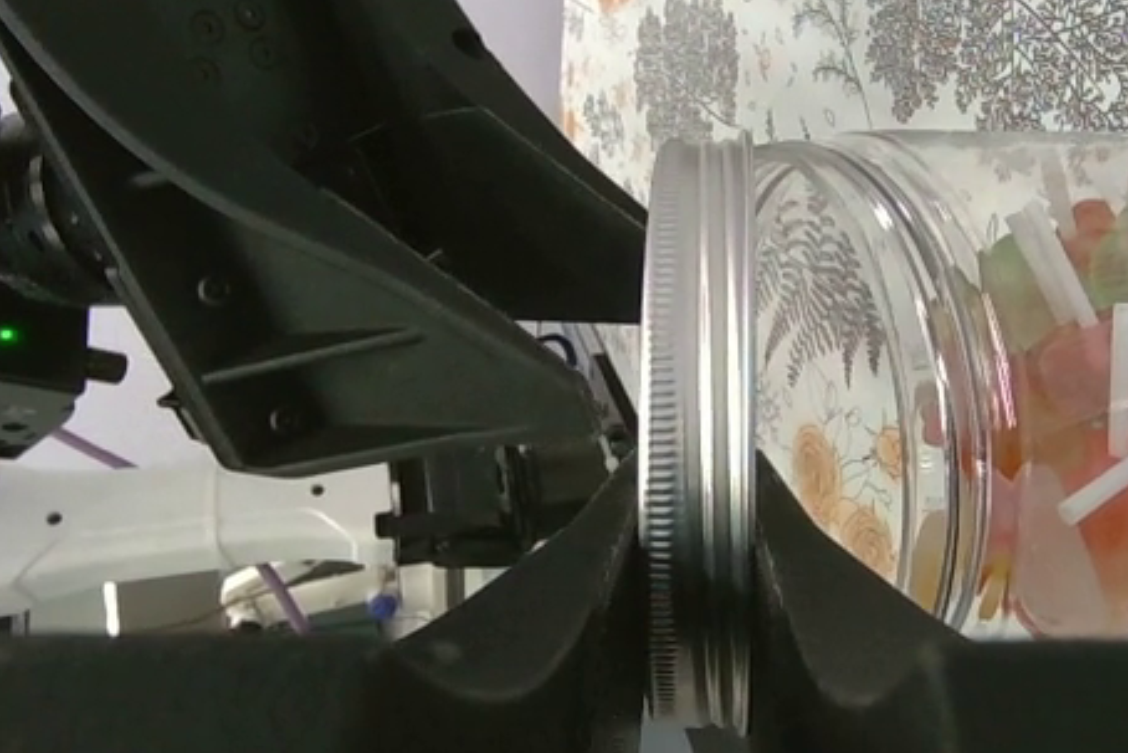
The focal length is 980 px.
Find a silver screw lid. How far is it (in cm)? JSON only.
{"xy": [699, 456], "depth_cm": 10.4}
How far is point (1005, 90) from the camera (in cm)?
24.0
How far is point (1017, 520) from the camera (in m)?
0.13
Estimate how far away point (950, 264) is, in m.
0.13
